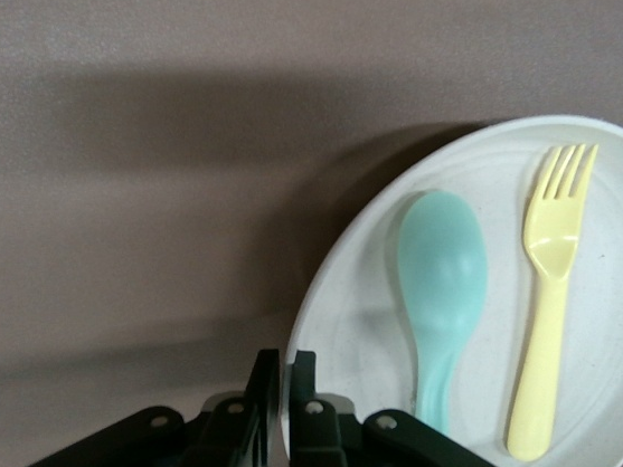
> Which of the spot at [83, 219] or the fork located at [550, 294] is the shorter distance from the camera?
the spot at [83, 219]
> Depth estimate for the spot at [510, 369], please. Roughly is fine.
roughly 0.21m
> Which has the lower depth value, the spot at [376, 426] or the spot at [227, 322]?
the spot at [376, 426]
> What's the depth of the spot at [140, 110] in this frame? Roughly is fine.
roughly 0.14m
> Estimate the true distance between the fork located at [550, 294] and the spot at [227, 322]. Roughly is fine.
roughly 0.14m
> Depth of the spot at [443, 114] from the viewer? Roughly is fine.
roughly 0.17m
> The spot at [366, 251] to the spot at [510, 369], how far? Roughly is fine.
roughly 0.10m
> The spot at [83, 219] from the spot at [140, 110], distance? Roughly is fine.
roughly 0.04m
